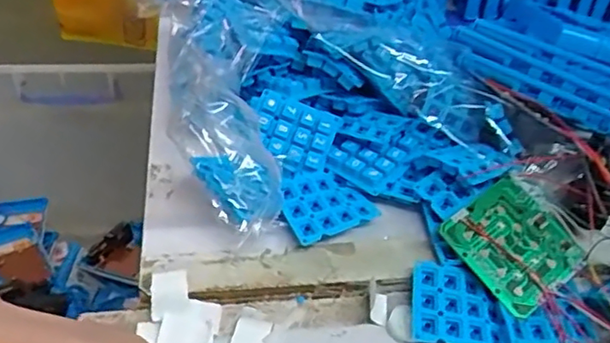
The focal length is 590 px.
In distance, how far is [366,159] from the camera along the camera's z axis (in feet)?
1.353

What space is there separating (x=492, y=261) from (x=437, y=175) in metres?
0.069

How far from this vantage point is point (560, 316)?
1.162ft

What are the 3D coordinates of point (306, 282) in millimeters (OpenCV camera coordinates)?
(1, 67, 359)

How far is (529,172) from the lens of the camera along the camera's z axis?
1.322 feet

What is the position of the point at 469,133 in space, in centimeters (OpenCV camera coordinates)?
(11.5, -2.7, 41.7)

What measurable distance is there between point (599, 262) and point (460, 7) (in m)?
0.289

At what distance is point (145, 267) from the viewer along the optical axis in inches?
14.08

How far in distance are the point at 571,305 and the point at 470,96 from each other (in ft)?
0.497

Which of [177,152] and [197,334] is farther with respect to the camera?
[177,152]

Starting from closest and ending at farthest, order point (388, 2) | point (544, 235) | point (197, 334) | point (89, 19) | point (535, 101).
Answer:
point (197, 334), point (544, 235), point (535, 101), point (388, 2), point (89, 19)

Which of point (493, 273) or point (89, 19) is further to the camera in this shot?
point (89, 19)

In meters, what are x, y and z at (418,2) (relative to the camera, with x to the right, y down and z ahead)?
(0.090, -0.134, 0.472)

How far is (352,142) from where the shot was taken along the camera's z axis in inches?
16.55

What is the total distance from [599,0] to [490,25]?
17.7 centimetres

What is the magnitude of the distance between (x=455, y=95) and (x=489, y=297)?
5.62 inches

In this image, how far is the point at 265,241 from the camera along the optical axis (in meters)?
0.375

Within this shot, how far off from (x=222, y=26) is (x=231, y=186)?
0.133 m

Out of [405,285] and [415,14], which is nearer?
[405,285]

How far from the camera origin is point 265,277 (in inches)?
14.14

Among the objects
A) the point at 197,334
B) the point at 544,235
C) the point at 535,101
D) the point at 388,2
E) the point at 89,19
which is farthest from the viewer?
the point at 89,19

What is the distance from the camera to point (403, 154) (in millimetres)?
411

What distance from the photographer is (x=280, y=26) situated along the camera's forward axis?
1.442 ft
